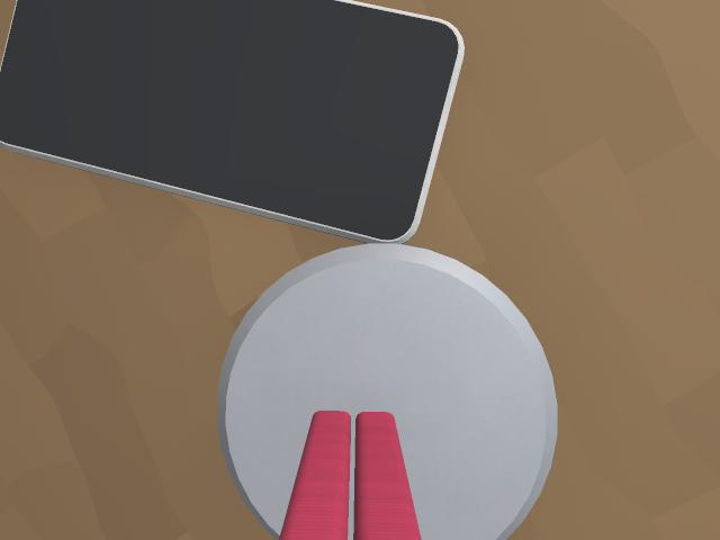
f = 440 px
Q1. Work out how far left or right the phone is from the claw. Measure in millimeters.
A1. 36 millimeters to the left

Q2. Project the fingertip-to-can vector onto the approach axis: how long is it? Measure in millimeters.
A2. 15 millimeters

Q3. For a student exercise: find the displacement, in the gripper frame, from the fingertips to the point at x=199, y=206. Measure in millimeters.
A3. 52 millimeters to the left, 35 millimeters up and 67 millimeters forward

Q4. fingertips—the point at x=532, y=275 distance? Measure in millimeters.
A4. 77 millimeters

Q5. Do we move right or left to line up with the can?
A5. right

Q6. How far apart sideways are the gripper tips and the point at x=53, y=347, and in what direction? Measure in millimeters.
A6. 104 millimeters to the left

